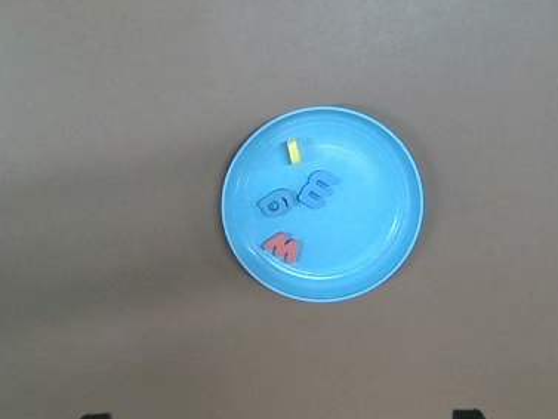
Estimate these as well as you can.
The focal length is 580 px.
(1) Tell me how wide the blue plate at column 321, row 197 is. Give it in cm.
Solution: 19.7
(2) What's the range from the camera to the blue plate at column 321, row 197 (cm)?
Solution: 57.9
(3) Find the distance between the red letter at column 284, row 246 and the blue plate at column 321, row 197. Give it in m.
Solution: 0.063
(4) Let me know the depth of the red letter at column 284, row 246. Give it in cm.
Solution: 58.7
